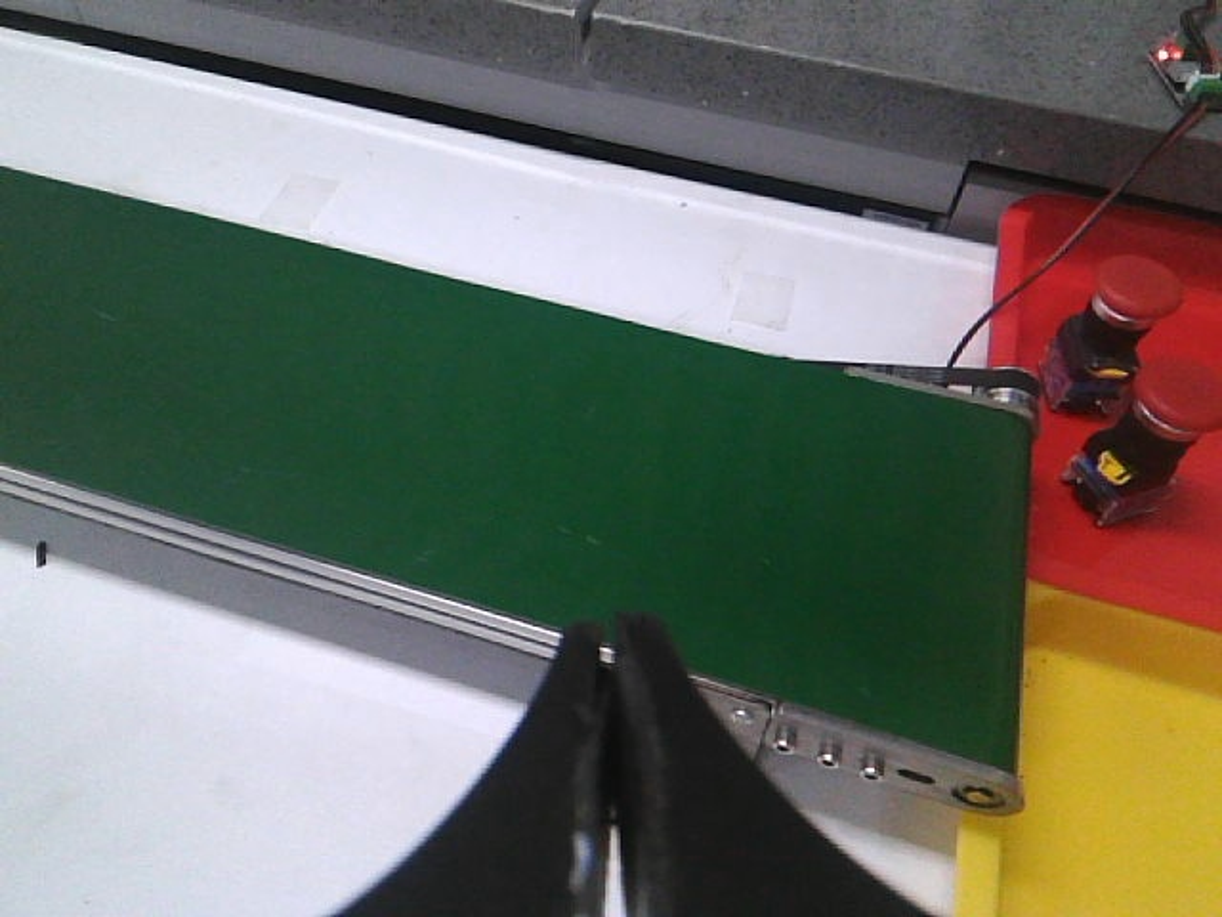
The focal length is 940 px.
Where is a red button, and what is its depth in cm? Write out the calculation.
Pixel: (1138, 287)
Opposite edges: (1096, 288), (1182, 288)
Apparent size = 1182 - 1096 = 86 px
Real size ≈ 3.6 cm
Distance from the camera = focal length * real size / apparent size = 940 * 3.6 / 86 = 39.3 cm
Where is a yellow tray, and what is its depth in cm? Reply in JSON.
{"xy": [1117, 831], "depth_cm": 34.9}
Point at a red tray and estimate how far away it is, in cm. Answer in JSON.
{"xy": [1156, 562], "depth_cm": 42.2}
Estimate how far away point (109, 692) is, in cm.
37.1
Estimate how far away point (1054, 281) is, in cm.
53.2
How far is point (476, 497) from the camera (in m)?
0.35
